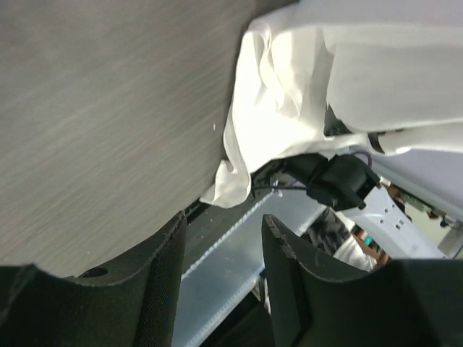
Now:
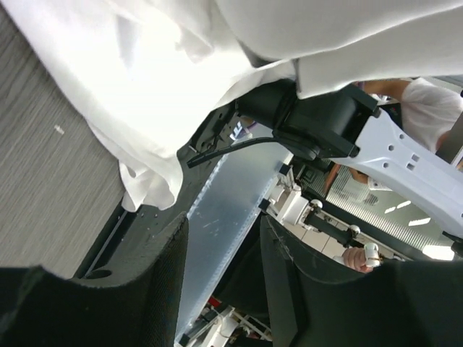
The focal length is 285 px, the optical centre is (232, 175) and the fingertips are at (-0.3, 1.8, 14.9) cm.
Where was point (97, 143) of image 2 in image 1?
[221, 143]
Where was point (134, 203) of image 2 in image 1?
[214, 196]
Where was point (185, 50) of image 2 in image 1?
[281, 112]
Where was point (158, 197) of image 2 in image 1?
[228, 198]
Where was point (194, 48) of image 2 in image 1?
[287, 113]
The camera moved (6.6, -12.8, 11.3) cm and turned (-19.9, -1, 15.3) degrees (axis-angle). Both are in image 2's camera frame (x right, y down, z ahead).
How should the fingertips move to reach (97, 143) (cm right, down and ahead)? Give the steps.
Match in image 1: (221, 143)
Lens distortion: small
With the camera's turn undone = (221, 143) rotated by (19.9, 1, -15.3) degrees = (202, 40)
Disparity in x = 202 − 97 = 105 px
Pixels from centre = 202 − 232 = -30 px
Depth = (focal length × move right − pixels from centre × move ahead) / disparity = (285 × 6.6 − (-30) × 11.3) / 105 = (1881 − (-339)) / 105 = 2220 / 105 = 21.1 cm
Right of the camera = (x − centre x) × depth / focal length = (97 − 232) × 21.1 / 285 = -10.0 cm
Down from the camera = (y − centre y) × depth / focal length = (143 − 175) × 21.1 / 285 = -2.4 cm
From the fingertips = (right, down, depth) − fingertips = (-10.0, -2.4, 21.1) − (-0.3, 1.8, 14.9) = (-9.7, -4.2, 6.2) cm
Between the fingers? no
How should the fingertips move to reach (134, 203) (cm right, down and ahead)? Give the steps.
Match in image 1: (214, 196)
Lens distortion: small
With the camera's turn undone = (214, 196) rotated by (19.9, 1, -15.3) degrees = (211, 100)
Disparity in y = 100 − 203 = -103 px
Pixels from centre = 100 − 175 = -75 px
Depth = (focal length × move down − pixels from centre × move ahead) / disparity = (285 × (-12.8) − (-75) × 11.3) / (-103) = (-3648 − (-847.5)) / (-103) = -2800.5 / (-103) = 27.2 cm
Right of the camera = (x − centre x) × depth / focal length = (134 − 232) × 27.2 / 285 = -9.4 cm
Down from the camera = (y − centre y) × depth / focal length = (203 − 175) × 27.2 / 285 = 2.7 cm
From the fingertips = (right, down, depth) − fingertips = (-9.4, 2.7, 27.2) − (-0.3, 1.8, 14.9) = (-9.1, 0.9, 12.3) cm
Between the fingers? no
